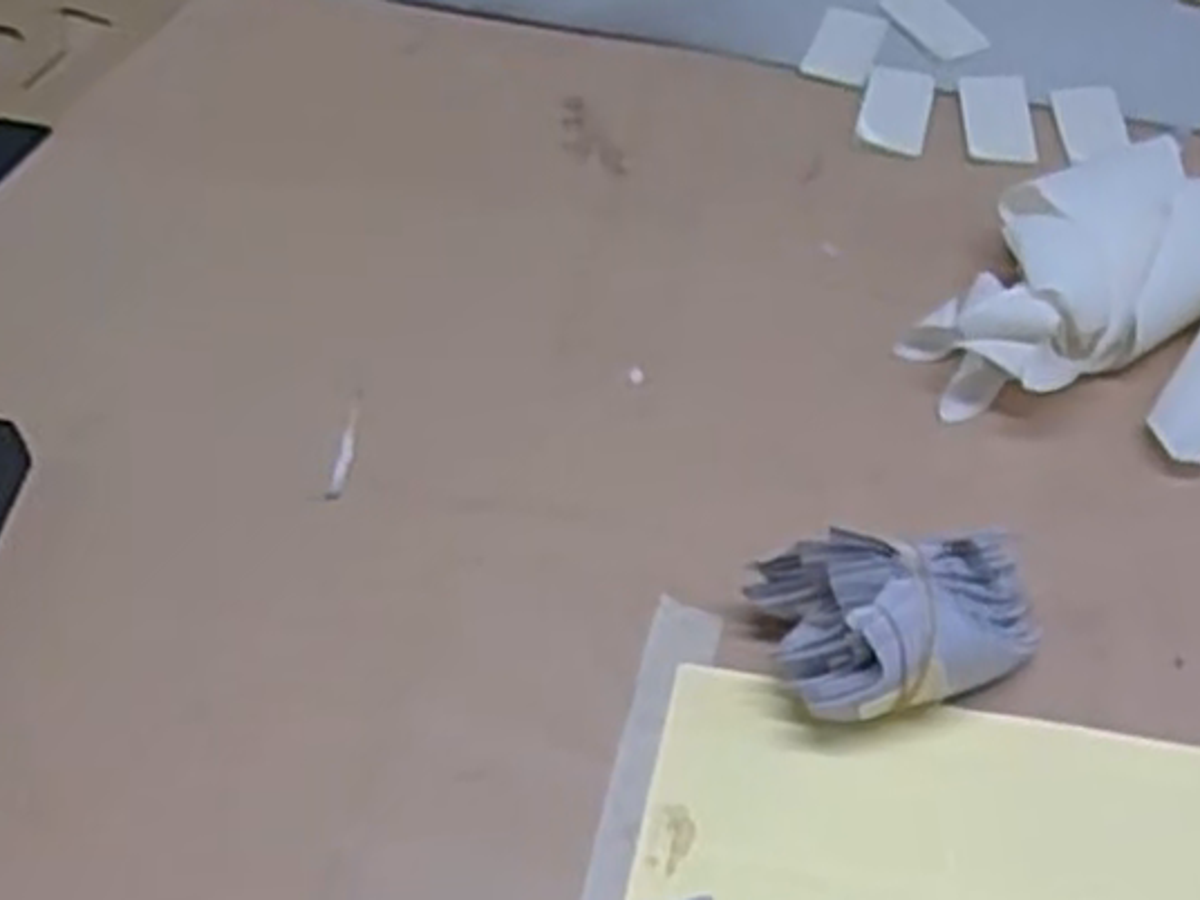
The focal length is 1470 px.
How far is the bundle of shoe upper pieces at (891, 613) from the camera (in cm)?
47.7
